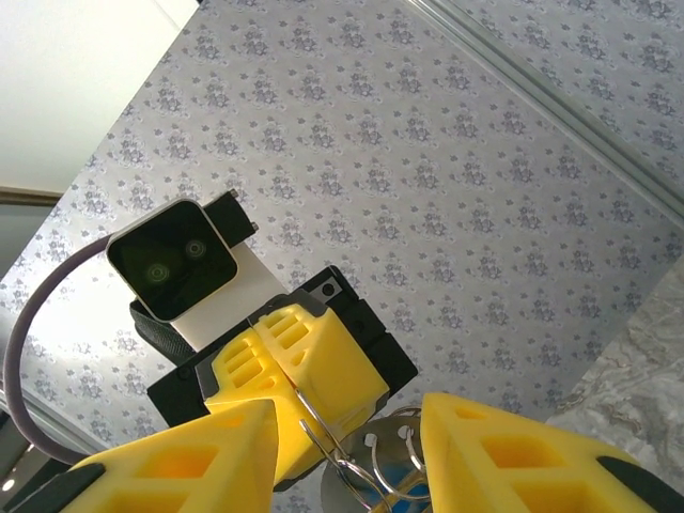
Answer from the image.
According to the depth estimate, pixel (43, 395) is 785 mm from the camera.
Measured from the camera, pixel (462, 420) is 76 mm away.
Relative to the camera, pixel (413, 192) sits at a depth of 762 mm.
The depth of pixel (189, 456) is 72 mm.
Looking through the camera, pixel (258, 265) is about 205 mm away.
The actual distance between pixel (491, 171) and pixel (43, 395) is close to 940 mm.
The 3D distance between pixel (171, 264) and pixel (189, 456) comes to 130 mm.
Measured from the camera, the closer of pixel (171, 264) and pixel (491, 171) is pixel (171, 264).
